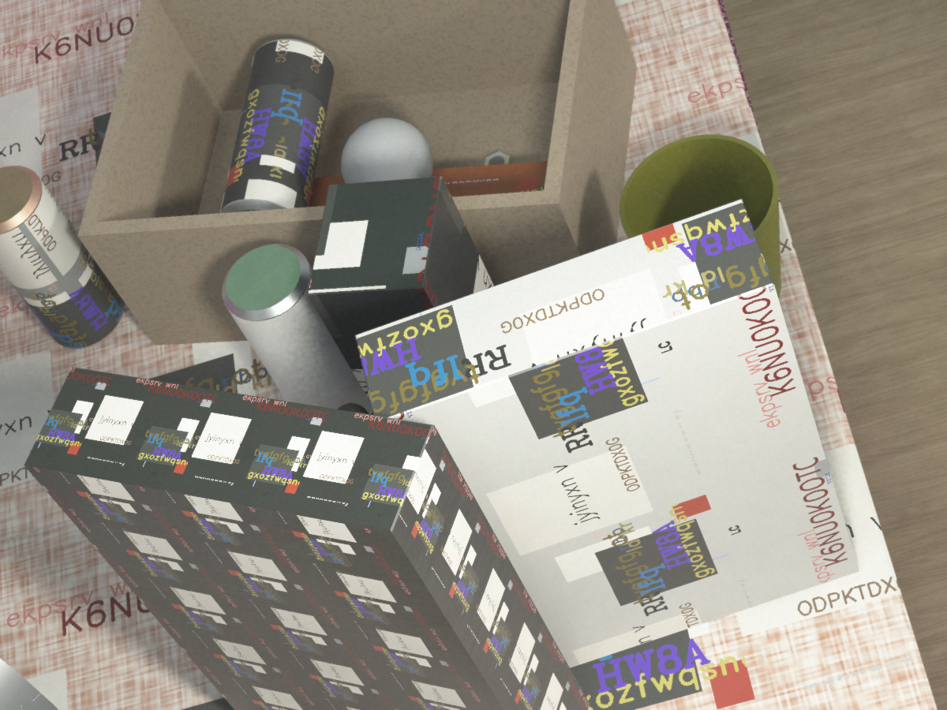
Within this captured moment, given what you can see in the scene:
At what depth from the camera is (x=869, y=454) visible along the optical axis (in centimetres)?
229.6

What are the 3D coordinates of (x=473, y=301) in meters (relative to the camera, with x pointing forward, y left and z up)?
(1.036, 0.000, 0.025)

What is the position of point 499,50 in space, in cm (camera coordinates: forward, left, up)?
(144.4, -1.7, 19.7)

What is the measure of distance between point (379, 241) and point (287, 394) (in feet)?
0.545

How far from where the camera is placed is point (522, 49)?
1.440 meters

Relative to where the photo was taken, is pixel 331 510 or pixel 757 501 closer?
pixel 331 510

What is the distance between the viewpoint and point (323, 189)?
141.7 cm

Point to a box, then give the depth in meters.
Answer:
(300, 549), 1.008 meters

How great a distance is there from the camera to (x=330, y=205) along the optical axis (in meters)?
1.221

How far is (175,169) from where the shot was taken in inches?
57.43

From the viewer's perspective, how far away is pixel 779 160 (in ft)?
8.329

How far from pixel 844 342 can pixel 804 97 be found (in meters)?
0.348

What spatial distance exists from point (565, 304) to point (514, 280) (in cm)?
3.0

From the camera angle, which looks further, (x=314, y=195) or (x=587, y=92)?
(x=314, y=195)

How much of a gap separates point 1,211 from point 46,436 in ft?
1.154

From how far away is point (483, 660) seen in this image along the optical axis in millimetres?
1067

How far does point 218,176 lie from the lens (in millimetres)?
1503

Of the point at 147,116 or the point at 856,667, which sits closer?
the point at 856,667
